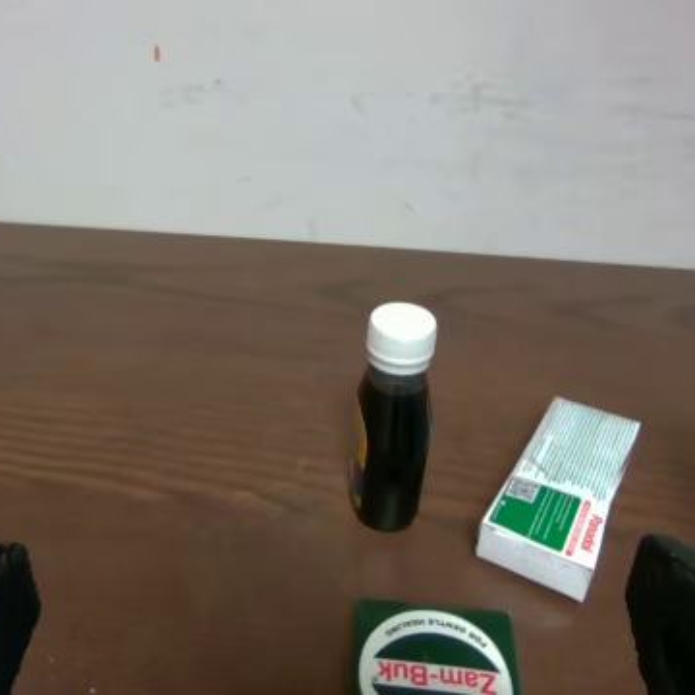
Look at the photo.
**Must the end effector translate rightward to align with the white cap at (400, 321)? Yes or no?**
Yes

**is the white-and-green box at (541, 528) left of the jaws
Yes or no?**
No

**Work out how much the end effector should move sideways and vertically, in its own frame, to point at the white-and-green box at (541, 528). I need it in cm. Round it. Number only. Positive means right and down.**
(+10, +13)

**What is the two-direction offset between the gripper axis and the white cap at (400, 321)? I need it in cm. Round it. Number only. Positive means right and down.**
(+4, +4)

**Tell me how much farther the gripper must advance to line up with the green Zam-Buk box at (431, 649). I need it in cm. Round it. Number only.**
9

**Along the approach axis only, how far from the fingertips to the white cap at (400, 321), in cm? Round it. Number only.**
18

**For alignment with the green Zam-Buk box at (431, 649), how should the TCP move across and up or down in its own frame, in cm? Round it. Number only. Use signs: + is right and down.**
(+4, +13)

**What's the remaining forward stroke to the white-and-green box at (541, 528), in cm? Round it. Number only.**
15

